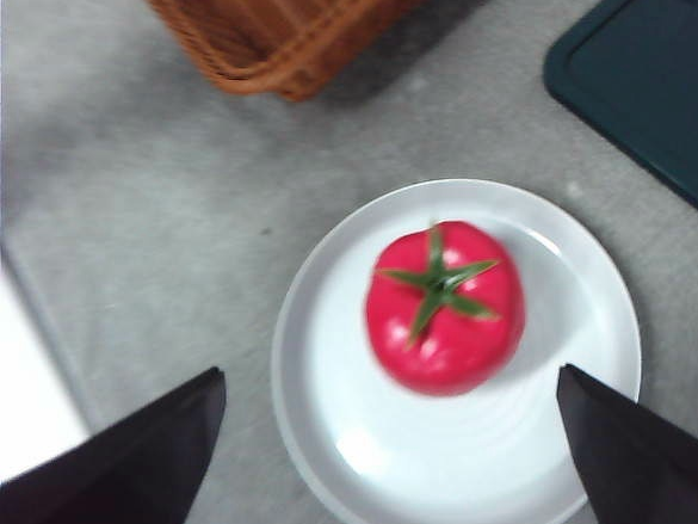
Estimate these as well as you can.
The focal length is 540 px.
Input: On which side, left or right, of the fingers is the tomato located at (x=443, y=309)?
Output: Right.
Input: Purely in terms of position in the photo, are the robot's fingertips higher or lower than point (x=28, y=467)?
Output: Higher.
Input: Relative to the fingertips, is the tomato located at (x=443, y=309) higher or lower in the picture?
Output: Higher.
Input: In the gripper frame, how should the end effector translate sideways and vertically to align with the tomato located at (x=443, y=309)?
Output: 2.2 cm right and 3.6 cm down.
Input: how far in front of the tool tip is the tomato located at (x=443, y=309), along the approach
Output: ~10.6 cm.
